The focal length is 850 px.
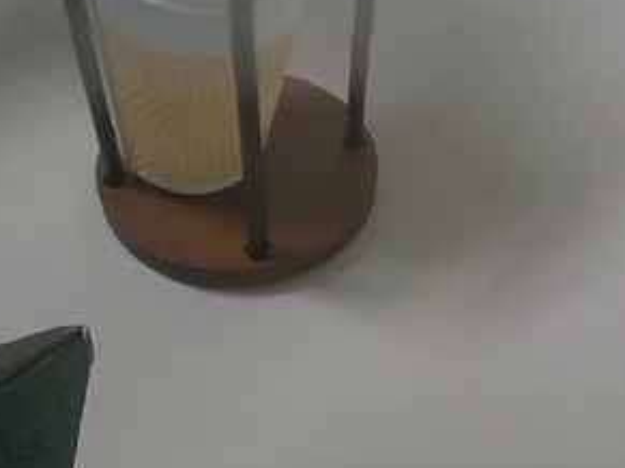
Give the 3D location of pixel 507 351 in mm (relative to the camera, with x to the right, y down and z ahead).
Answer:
(66, 40, 285)

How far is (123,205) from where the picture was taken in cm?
30.5

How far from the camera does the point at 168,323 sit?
29.1 cm

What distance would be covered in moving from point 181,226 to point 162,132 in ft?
0.136

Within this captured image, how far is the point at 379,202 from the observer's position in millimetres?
324

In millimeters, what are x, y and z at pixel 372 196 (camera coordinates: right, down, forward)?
(22, -14, 313)

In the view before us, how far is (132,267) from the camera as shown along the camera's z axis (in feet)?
1.000

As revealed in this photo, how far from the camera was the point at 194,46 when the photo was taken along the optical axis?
232 millimetres

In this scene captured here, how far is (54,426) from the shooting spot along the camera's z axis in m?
0.088

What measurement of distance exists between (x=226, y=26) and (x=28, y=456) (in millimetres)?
164

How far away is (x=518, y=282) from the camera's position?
30.3cm

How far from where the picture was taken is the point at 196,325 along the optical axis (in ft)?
0.951

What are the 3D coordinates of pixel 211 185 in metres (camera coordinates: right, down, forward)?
(-0.035, -0.017, 0.297)

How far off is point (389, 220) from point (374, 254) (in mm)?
17

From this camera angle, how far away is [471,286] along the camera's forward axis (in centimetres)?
30.1
